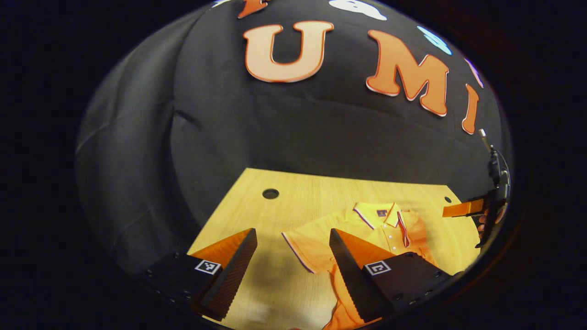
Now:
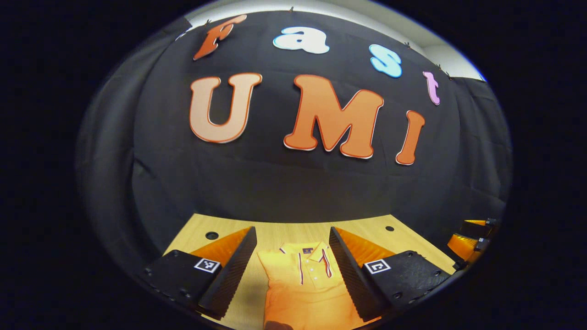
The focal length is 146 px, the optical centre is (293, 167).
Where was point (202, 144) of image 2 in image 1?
[263, 86]
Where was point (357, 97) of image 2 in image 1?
[428, 60]
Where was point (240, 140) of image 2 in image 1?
[314, 80]
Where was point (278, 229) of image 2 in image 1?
[347, 187]
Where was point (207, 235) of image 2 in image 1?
[264, 194]
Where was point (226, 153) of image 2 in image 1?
[295, 93]
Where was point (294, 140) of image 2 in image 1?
[377, 82]
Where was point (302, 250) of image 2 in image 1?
[377, 212]
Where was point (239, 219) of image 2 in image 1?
[302, 173]
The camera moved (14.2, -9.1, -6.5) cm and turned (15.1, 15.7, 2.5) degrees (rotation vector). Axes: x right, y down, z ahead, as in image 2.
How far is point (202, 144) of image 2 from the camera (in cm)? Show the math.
Same point in image 1: (263, 86)
Lens distortion: too large to triangulate
Depth ≈ 49.7 cm
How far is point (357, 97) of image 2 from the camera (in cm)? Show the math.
Same point in image 1: (428, 60)
Lens distortion: too large to triangulate
Depth ≈ 48.7 cm
